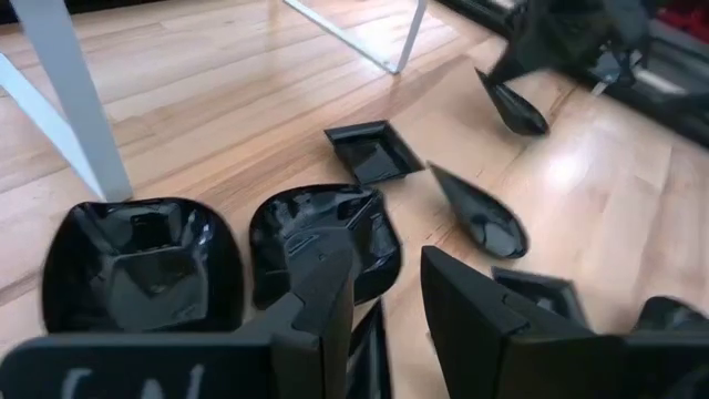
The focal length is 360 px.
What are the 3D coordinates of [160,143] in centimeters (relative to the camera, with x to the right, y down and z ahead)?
(-14.5, -4.4, 26.2)

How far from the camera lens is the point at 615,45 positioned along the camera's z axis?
29.1cm

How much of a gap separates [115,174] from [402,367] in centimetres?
19.6

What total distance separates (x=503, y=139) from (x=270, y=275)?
0.287 metres

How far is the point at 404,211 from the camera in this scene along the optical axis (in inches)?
10.83

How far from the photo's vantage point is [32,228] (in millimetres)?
200

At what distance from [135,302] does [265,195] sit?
10.3cm

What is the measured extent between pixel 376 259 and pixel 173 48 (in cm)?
29.0

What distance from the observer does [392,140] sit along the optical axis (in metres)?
0.305

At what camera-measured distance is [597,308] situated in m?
0.258

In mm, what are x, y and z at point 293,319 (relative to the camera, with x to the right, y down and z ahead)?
(-11, 21, 64)

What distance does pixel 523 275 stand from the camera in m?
0.249

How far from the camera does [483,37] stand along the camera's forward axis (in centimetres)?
54.4

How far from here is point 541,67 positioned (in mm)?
355

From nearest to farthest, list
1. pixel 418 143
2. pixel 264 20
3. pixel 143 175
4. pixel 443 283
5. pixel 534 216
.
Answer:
pixel 443 283, pixel 143 175, pixel 534 216, pixel 418 143, pixel 264 20

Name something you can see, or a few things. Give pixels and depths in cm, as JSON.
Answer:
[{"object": "teardrop plate", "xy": [515, 105], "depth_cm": 37.9}, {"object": "lobed plate", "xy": [277, 231], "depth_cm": 20.8}]

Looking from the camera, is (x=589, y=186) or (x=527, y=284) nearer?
(x=527, y=284)
